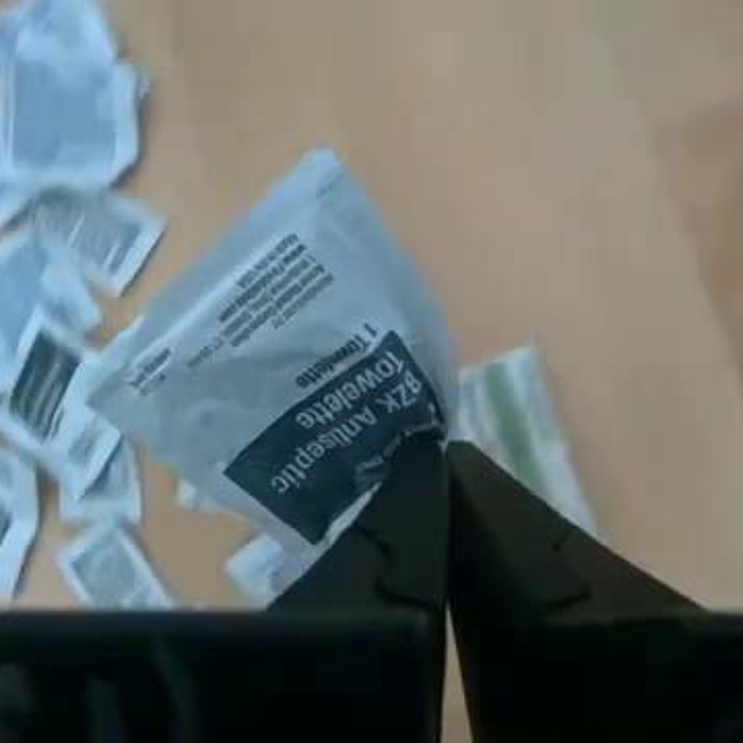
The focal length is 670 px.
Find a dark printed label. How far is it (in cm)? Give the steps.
Position in the image: (310, 465)
Edges: (267, 506), (422, 372)
Size in the image = sqrt((422 - 267)^2 + (506 - 372)^2) = 205 px
Real size ≈ 3.4 cm
Depth = focal length * real size / size in the image = 670 * 3.4 / 205 = 11.1 cm
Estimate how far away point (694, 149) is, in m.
0.20
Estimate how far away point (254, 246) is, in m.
0.10
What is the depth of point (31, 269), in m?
0.24
